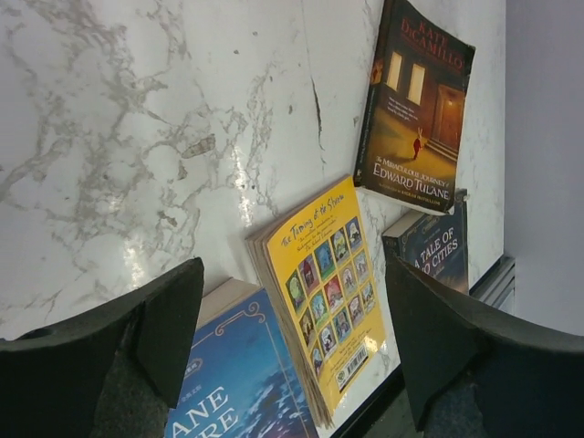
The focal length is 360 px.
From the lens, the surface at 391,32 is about 344 mm away.
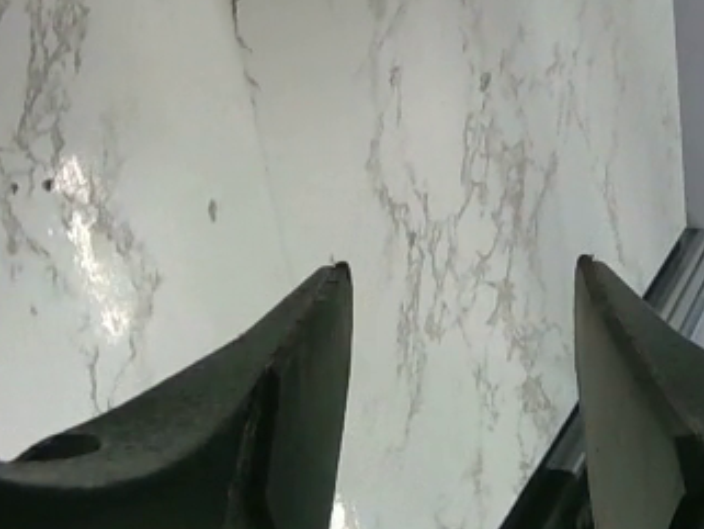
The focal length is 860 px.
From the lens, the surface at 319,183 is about 312 mm away.
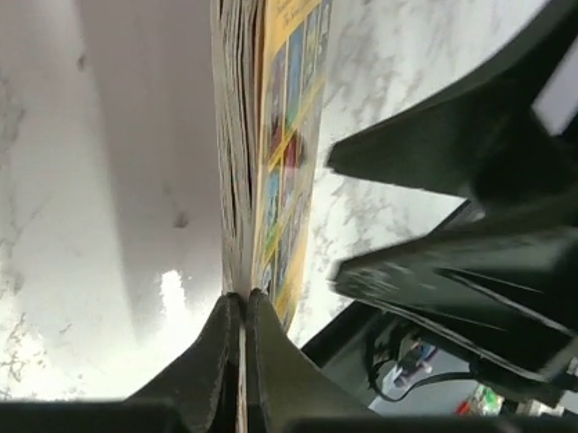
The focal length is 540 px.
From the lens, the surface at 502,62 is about 236 mm away.
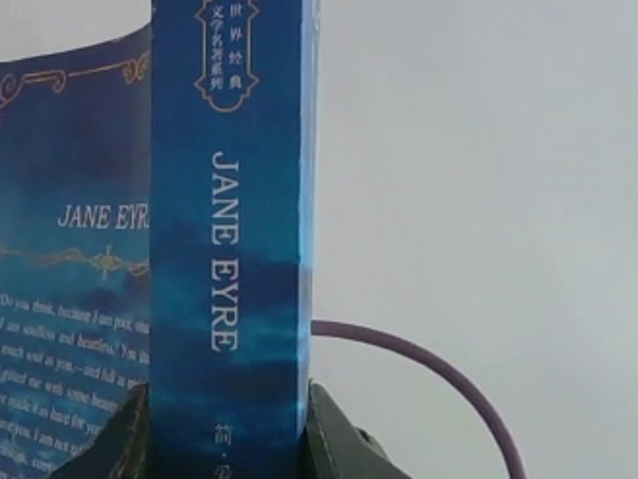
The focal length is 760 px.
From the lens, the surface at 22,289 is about 188 mm away.
